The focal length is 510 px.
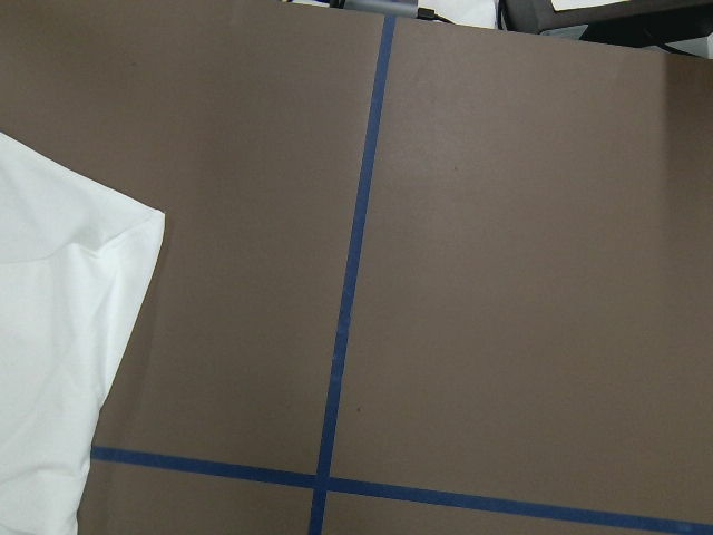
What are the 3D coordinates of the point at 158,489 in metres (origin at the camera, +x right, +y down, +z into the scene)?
(-0.150, 0.169, 0.388)

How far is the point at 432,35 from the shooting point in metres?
0.461

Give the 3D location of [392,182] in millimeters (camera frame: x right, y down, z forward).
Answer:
(29, -71, 436)

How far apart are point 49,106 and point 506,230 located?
1.322ft

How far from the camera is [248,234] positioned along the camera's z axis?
42.5cm

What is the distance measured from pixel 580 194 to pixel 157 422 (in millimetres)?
391

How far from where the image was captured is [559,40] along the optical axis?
462mm

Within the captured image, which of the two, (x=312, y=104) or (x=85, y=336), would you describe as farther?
(x=312, y=104)

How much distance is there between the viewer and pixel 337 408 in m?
0.401

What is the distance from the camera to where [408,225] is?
16.91 inches

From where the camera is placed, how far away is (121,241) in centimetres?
41.7

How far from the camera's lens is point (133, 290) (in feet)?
1.341

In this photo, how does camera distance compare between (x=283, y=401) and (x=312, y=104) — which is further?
(x=312, y=104)

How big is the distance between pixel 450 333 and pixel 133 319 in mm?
253

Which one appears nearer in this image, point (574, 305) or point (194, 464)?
point (194, 464)

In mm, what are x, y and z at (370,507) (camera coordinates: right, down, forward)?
(9, 183, 389)

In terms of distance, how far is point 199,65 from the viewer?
450mm

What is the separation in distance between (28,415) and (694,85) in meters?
0.618

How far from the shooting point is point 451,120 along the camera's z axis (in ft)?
1.467

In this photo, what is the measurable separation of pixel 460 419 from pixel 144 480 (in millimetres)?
246

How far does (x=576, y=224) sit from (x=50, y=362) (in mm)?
435
